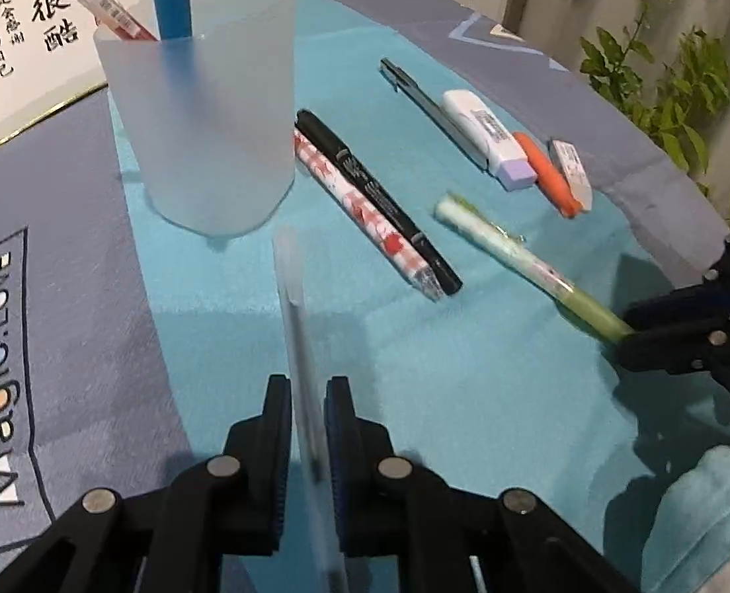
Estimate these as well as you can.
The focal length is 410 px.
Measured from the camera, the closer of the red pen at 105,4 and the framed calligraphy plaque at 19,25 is the red pen.
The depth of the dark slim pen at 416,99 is 242 millimeters.
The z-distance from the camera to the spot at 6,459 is 101 millimeters.
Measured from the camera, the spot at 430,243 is 173 millimeters away.
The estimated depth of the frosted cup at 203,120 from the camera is 118 millimeters.
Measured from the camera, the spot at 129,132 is 131 millimeters away.
